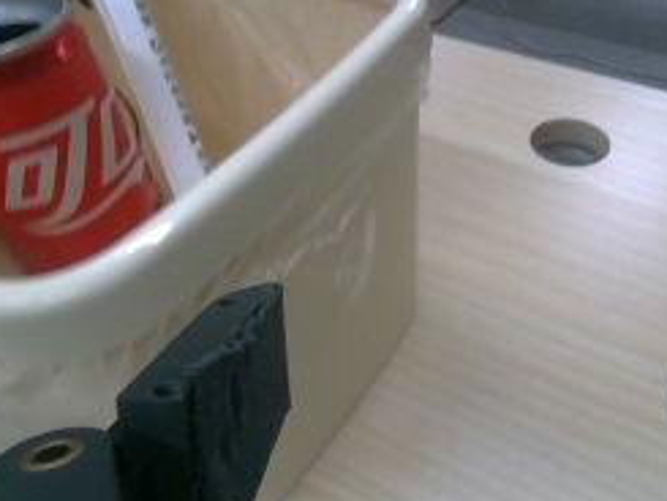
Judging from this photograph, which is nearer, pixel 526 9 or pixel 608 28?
pixel 608 28

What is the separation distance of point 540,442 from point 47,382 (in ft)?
0.586

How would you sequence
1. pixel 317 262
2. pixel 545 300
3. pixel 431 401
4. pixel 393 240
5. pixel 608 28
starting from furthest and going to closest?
pixel 608 28, pixel 545 300, pixel 431 401, pixel 393 240, pixel 317 262

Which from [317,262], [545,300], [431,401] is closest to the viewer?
[317,262]

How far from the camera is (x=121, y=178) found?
21.1cm

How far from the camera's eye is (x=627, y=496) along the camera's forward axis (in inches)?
8.23

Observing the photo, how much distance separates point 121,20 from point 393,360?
0.567 ft

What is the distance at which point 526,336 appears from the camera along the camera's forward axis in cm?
26.5

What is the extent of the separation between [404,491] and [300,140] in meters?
0.150

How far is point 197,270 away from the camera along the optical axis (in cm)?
13.2

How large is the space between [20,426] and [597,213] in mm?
277

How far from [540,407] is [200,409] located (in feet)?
0.674

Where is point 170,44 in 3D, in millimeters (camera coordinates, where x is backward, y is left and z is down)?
(-277, 70, -90)

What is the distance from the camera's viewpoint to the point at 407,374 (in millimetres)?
262

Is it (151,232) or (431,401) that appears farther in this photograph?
(431,401)

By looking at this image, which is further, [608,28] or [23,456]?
[608,28]

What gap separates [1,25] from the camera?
0.191 metres

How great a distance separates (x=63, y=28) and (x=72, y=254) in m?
0.071

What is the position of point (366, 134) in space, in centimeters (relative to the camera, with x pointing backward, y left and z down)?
(-16.8, -1.0, -3.2)

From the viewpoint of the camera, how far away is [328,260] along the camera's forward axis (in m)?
0.173

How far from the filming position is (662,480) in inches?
8.29

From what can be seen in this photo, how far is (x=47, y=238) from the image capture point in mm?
206

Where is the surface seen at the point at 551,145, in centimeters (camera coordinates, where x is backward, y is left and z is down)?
(-37.5, -14.3, -6.9)
